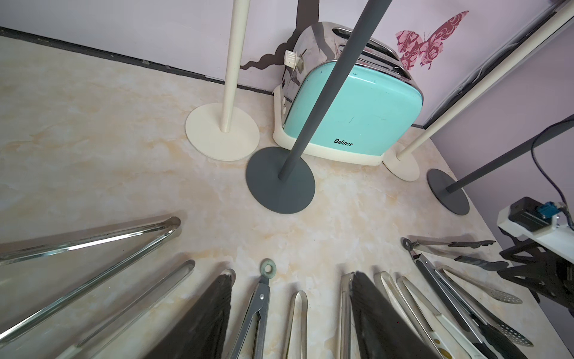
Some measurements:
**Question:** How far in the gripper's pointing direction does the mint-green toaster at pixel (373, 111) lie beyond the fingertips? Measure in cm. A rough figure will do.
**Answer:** 30

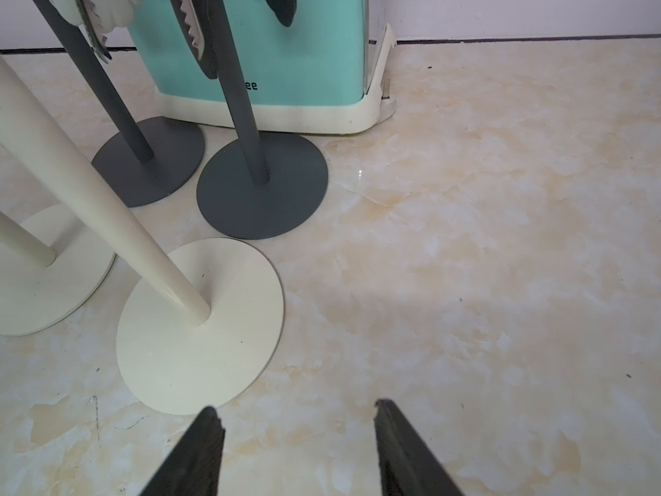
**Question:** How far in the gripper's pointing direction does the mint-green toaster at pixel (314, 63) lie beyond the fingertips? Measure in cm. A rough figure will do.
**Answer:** 27

